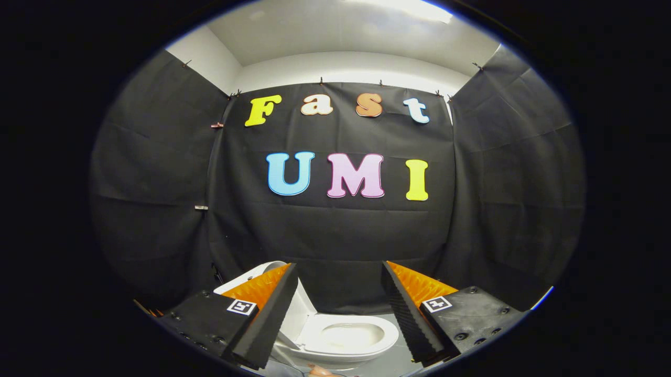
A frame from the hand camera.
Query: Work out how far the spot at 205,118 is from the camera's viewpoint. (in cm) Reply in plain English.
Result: It's 94.9 centimetres away.
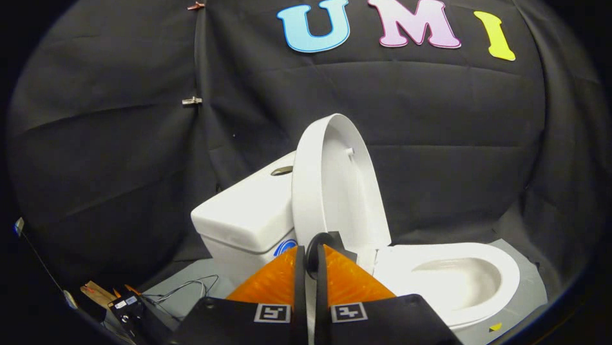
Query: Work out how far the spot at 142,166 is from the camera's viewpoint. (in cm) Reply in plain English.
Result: It's 75.0 centimetres away.
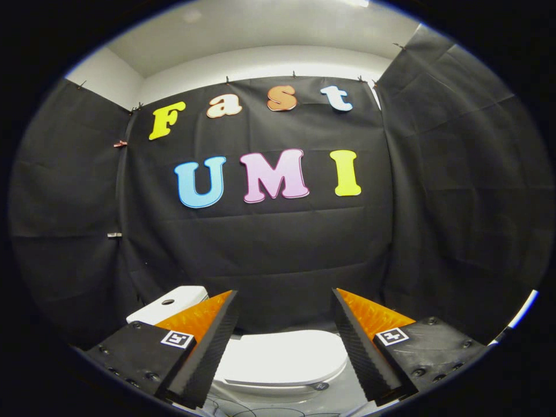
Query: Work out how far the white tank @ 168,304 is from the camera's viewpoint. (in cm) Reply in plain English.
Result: It's 45.6 centimetres away.
